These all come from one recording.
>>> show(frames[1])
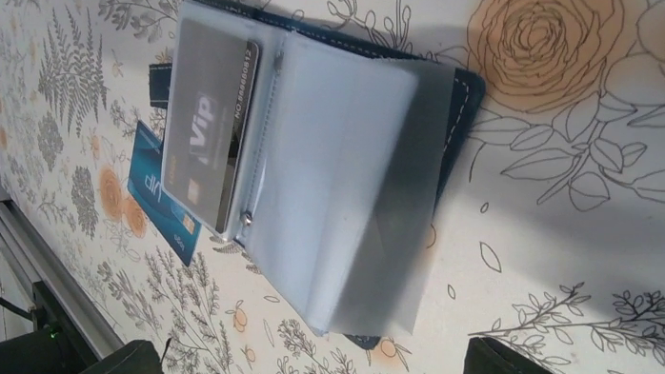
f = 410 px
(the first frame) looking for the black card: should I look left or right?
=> left
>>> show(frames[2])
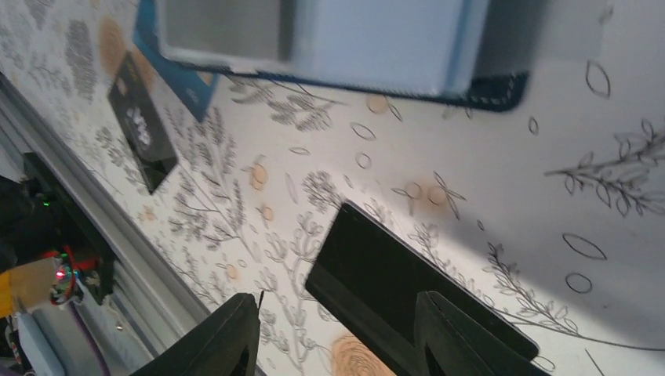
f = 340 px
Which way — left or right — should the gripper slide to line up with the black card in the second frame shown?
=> left
